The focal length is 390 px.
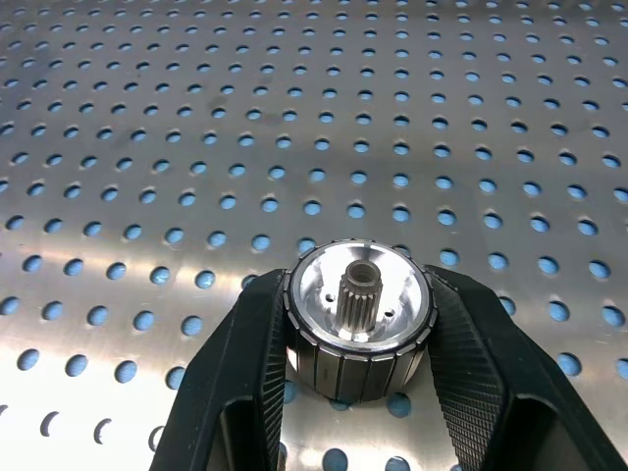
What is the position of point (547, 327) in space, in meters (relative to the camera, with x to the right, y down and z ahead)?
(0.079, 0.031, 0.128)

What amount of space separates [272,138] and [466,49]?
0.127 m

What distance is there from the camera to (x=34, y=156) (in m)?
0.179

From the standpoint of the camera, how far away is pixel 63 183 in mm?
169

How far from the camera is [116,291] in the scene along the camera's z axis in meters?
0.138

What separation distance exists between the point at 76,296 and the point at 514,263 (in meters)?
0.158

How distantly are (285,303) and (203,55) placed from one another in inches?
7.30

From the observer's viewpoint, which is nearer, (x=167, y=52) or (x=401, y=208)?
(x=401, y=208)

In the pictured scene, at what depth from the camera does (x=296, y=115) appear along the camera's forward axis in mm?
190

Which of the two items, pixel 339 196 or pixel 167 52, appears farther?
pixel 167 52

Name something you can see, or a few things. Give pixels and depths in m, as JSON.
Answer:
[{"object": "metal roller", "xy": [359, 323], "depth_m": 0.086}, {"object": "steel tray", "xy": [196, 147], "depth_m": 0.179}]

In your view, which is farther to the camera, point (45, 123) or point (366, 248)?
point (45, 123)

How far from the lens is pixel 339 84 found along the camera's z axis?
0.663 ft

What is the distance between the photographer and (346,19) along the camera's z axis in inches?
9.36

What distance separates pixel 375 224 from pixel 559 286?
68mm

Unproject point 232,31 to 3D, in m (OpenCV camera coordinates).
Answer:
(-0.046, -0.123, 0.234)

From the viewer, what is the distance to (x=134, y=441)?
11.1 centimetres

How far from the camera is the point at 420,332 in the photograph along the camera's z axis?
3.32 inches
